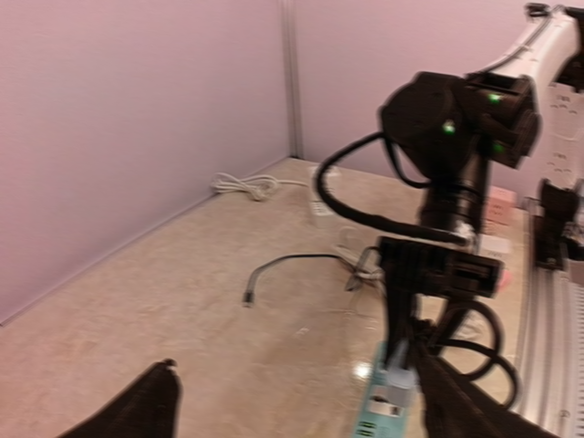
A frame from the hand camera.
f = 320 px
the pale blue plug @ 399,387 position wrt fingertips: right by 7.7 cm, down by 11.5 cm and forward by 6.9 cm
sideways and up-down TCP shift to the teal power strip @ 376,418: right by 8.0 cm and down by 20.3 cm
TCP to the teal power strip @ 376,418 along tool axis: 9.1 cm
